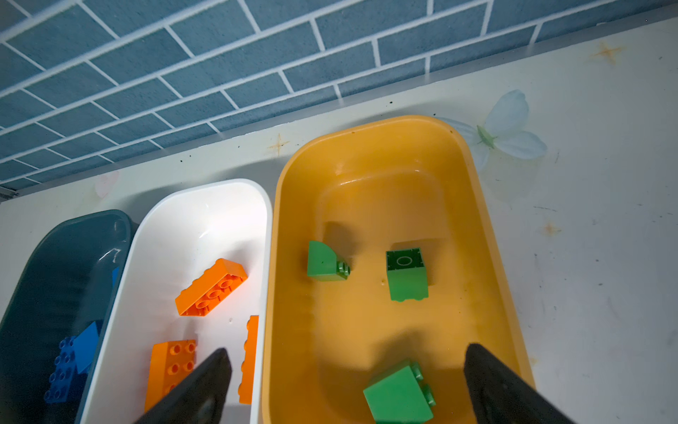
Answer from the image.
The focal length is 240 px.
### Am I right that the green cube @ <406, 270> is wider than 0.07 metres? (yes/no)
No

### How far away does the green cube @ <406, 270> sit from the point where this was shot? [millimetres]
The green cube @ <406, 270> sits about 195 millimetres away.

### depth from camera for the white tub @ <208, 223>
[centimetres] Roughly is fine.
29 centimetres, roughly.

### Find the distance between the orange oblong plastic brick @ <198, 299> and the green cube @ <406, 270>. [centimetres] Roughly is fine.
Looks like 20 centimetres.

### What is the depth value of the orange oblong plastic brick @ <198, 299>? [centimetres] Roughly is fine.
The depth is 24 centimetres.

